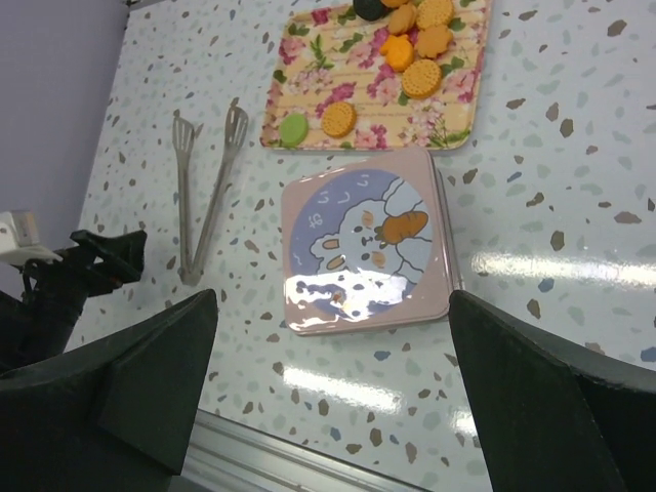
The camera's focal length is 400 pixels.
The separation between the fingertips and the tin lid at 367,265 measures 10.4 inches.
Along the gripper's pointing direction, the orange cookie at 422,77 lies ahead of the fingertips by 15.1 inches.
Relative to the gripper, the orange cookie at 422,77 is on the right.
